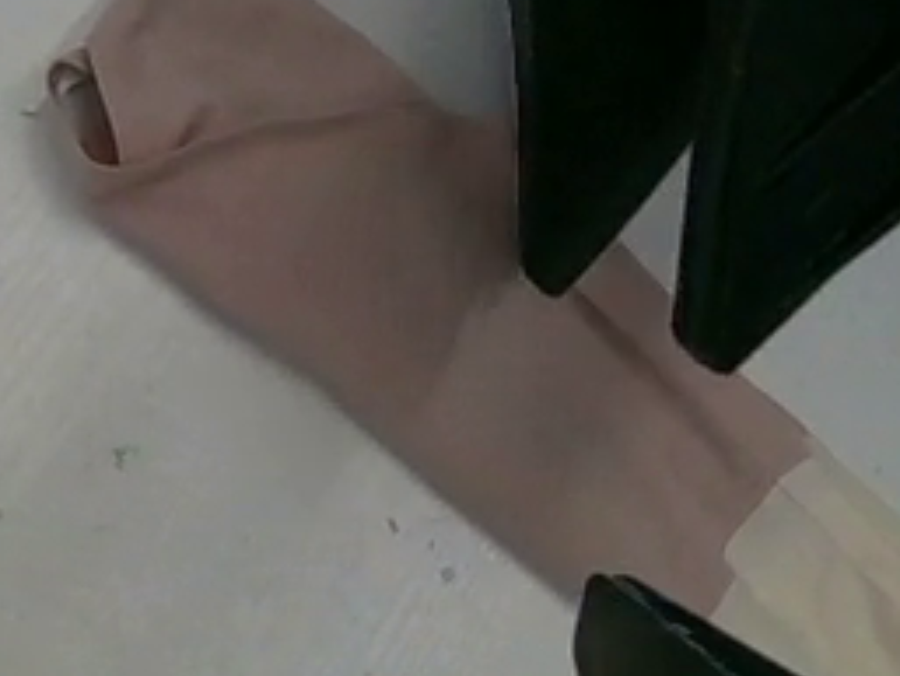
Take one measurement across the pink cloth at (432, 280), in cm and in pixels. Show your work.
Real size ≈ 21.5 cm
Edge pixels: (103, 14), (737, 527)
Apparent size = √((737 − 103)² + (527 − 14)²) = 816 px
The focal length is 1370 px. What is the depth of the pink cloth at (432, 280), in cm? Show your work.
Depth = focal length × real size ÷ apparent size = 1370 × 21.5 ÷ 816 = 36.1 cm
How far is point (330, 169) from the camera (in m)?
0.358
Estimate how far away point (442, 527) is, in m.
0.346
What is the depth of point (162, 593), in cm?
32.6
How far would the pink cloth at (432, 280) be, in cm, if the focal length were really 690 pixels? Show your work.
Depth = focal length × real size ÷ apparent size = 690 × 21.5 ÷ 816 = 18.2 cm
